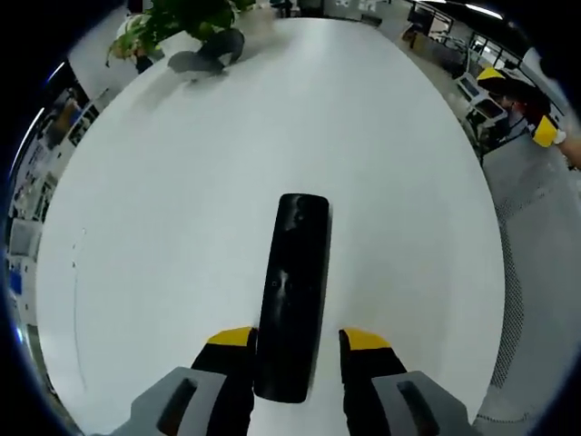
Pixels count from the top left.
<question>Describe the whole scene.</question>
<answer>A long, glossy black object lies on a white table between two gripper fingers with yellow tips. A leafy green plant stands near the far edge of the table. The background looks like a cluttered indoor workspace with bright ceiling lights.</answer>
<question>closer to camera: the white table at [182, 227] or the point at [293, 295]?</question>
<answer>point at [293, 295]</answer>
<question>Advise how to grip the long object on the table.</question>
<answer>Close the fingers across its narrow width.</answer>
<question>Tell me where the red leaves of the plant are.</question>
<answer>The plant's leaves are green, not red, and they are at the top left of the photo.</answer>
